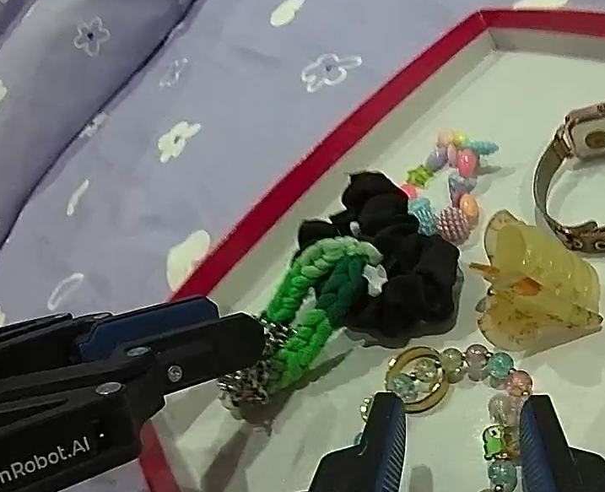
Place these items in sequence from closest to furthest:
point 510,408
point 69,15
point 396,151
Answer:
point 510,408, point 396,151, point 69,15

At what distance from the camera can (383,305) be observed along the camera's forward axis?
18.1 cm

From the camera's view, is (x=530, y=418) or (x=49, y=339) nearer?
(x=530, y=418)

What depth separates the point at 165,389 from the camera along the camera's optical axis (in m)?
0.148

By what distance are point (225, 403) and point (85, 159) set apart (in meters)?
0.414

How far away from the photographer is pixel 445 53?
10.84 inches

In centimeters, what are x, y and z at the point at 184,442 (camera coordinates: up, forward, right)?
(-8.7, 22.3, -5.8)

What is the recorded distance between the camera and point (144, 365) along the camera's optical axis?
0.464 feet

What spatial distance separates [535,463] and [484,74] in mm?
232

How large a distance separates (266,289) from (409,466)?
126 millimetres

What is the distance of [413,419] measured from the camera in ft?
0.526

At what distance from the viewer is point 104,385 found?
129 millimetres

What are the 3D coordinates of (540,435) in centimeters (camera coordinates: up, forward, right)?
(-3.9, 9.2, 4.7)

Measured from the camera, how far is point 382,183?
0.215 meters

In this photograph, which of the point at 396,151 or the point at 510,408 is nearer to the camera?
the point at 510,408

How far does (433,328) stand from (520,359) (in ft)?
0.119

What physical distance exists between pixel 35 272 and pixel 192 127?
19.8 centimetres

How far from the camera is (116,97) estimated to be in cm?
60.3

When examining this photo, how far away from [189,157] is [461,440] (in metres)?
0.298

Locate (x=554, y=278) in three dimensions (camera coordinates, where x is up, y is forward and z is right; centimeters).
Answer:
(-0.9, 13.3, 7.0)

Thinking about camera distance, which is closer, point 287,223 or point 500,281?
point 500,281

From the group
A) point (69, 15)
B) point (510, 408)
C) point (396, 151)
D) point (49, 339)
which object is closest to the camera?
point (510, 408)

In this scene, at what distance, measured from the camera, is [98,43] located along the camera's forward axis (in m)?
0.568
